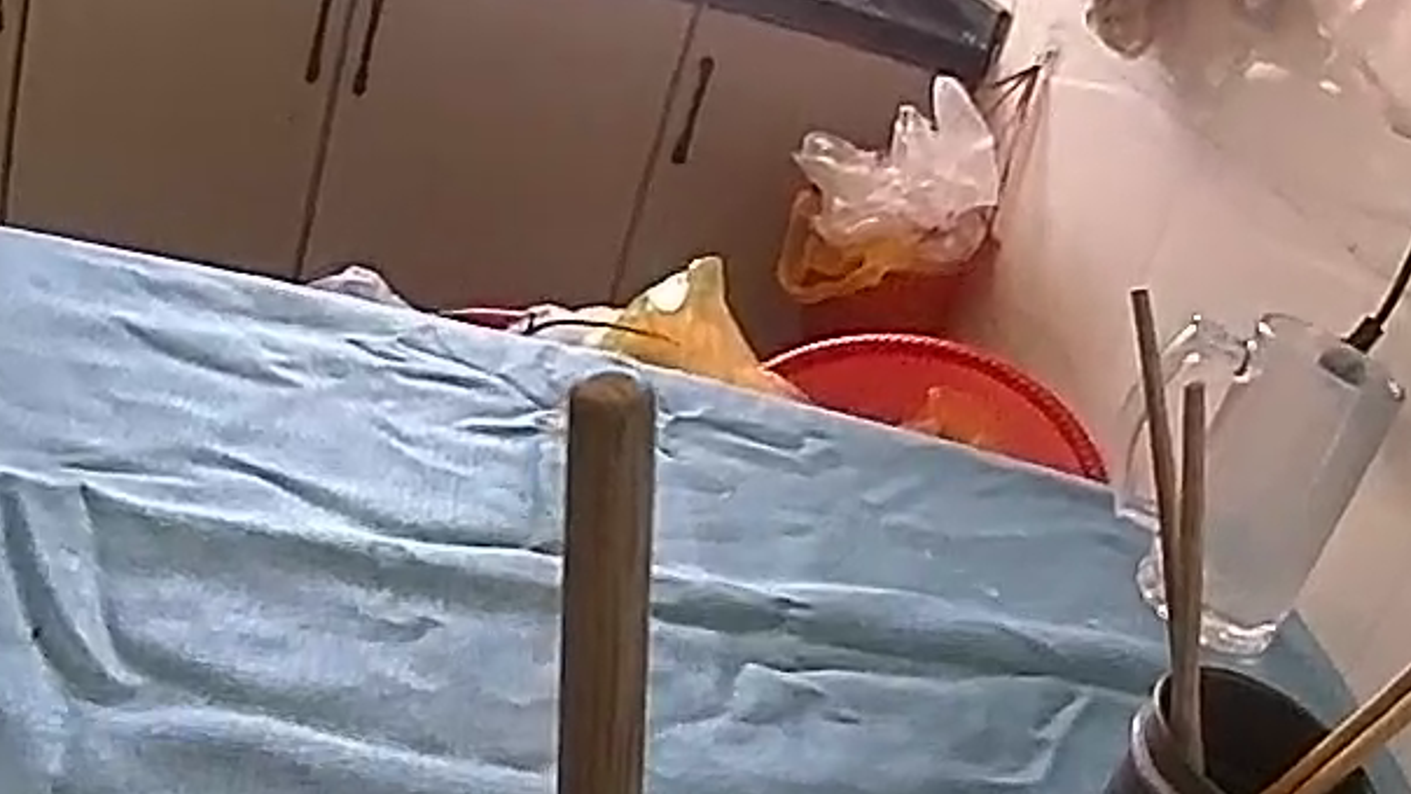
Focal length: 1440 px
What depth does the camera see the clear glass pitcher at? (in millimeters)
602

